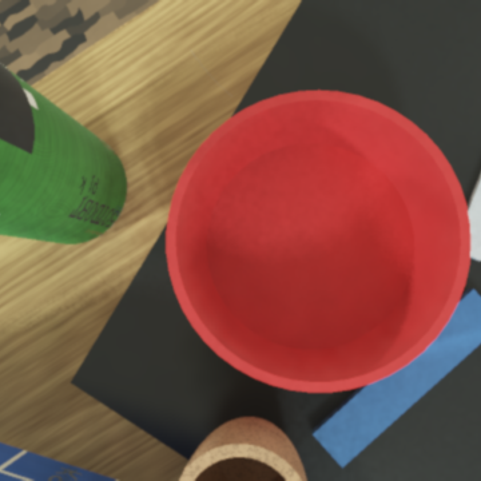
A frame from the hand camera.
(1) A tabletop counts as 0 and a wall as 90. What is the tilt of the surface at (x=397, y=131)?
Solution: 87 deg.
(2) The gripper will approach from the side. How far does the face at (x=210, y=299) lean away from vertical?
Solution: 11 deg.
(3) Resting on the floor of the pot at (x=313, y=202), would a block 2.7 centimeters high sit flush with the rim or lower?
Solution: Yes.
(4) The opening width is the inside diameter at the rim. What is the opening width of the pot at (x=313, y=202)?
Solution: 10.5 centimeters.
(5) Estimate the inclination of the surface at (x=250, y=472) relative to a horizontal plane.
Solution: 0 deg.
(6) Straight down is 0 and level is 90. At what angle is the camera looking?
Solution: 5 deg.
